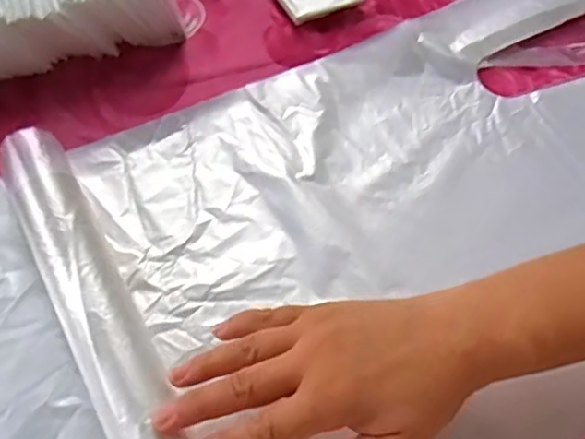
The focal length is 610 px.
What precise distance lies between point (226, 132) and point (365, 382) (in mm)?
218

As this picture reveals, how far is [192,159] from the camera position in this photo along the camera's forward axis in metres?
0.418

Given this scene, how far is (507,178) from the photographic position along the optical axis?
42.3 cm

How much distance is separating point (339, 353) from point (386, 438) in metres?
0.043

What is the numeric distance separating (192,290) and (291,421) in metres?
0.121

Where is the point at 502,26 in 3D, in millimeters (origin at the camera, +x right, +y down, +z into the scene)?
(165, -152, 481)

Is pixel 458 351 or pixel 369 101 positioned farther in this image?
pixel 369 101

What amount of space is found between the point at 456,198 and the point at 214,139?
170 mm

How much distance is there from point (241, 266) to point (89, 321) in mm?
101

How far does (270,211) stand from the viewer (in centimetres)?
39.9

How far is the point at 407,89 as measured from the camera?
456mm

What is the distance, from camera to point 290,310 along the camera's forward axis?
0.323m

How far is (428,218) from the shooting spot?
0.403 m

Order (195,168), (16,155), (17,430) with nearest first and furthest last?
1. (17,430)
2. (16,155)
3. (195,168)

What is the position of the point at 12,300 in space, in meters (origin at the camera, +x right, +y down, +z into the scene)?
(-0.166, 0.048, 0.356)

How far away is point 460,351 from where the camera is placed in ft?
0.932

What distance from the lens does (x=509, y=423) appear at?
1.109ft

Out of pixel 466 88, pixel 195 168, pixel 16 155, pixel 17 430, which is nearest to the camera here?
pixel 17 430

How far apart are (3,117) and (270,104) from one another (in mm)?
191

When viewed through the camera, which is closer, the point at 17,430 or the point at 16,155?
the point at 17,430

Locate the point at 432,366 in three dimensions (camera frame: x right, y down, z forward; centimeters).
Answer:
(6.4, 6.8, 28.2)

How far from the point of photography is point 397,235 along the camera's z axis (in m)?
0.394
